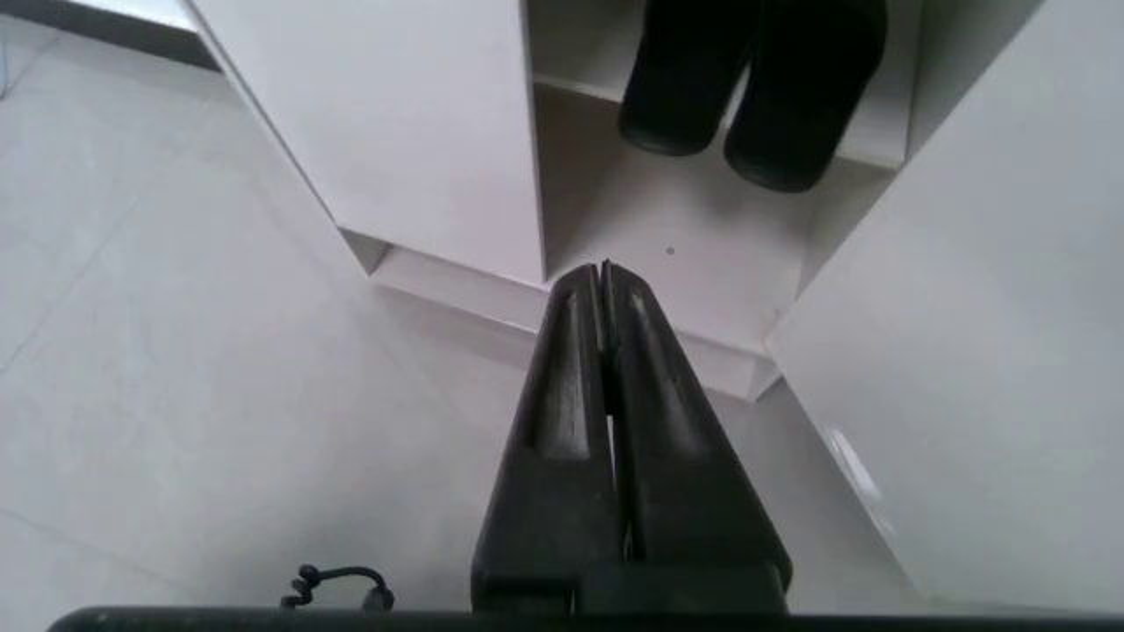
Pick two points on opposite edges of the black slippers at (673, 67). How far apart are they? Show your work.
True size ≈ 8.2 cm
Endpoints: (636, 58), (735, 84)
Size in the image = √((735 − 636)² + (84 − 58)²) = 102 px
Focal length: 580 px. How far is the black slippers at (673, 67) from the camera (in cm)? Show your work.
Distance from the camera = focal length × true size ÷ size in the image = 580 × 8.2 ÷ 102 = 46.6 cm
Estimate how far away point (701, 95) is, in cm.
44.8
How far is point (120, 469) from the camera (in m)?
0.743
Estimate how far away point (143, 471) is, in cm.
73.9
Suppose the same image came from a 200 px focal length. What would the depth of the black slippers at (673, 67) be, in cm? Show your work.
Distance from the camera = focal length × true size ÷ size in the image = 200 × 8.2 ÷ 102 = 16.1 cm
